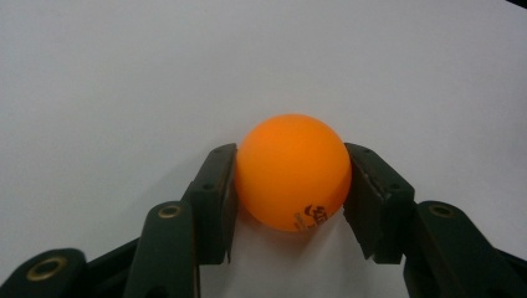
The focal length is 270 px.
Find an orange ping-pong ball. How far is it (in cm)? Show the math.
Location: (292, 171)
Edges: (293, 114), (293, 231)
Size in pixels = 231 - 114 = 117 px
Real size: about 3.2 cm
Depth = focal length * real size / size in pixels = 270 * 3.2 / 117 = 7.4 cm
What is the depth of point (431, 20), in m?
0.200
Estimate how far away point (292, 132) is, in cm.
7.1
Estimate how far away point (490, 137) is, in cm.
14.7
